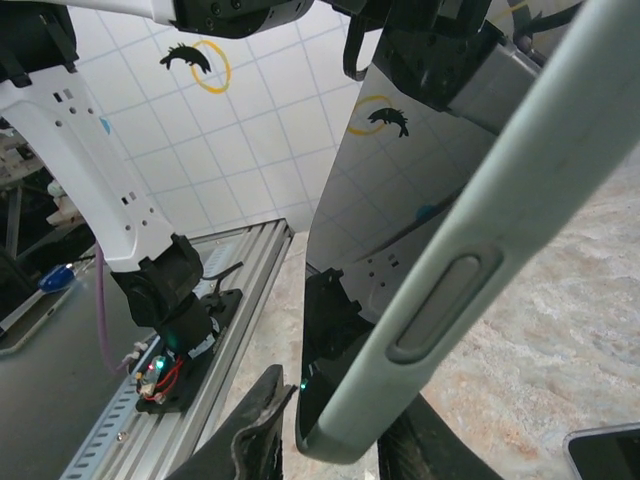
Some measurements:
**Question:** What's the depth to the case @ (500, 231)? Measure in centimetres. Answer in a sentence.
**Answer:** The case @ (500, 231) is at a depth of 3.7 centimetres.

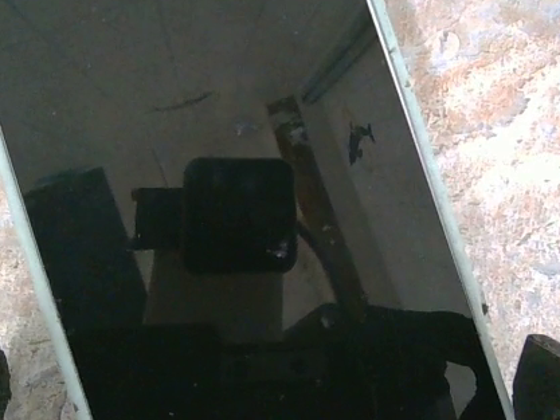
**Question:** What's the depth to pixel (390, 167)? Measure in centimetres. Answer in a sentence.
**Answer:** Pixel (390, 167) is at a depth of 9.7 centimetres.

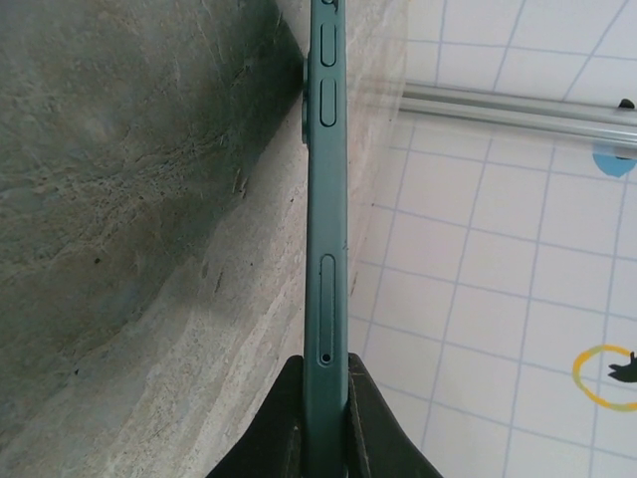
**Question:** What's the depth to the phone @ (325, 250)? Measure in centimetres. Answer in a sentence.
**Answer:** The phone @ (325, 250) is at a depth of 7.4 centimetres.

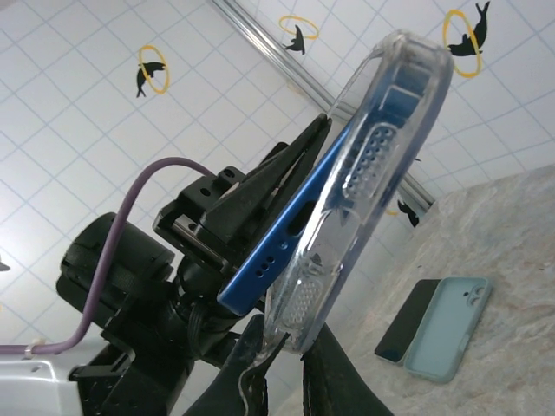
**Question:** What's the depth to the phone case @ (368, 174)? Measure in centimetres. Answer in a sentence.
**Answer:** The phone case @ (368, 174) is at a depth of 5.7 centimetres.

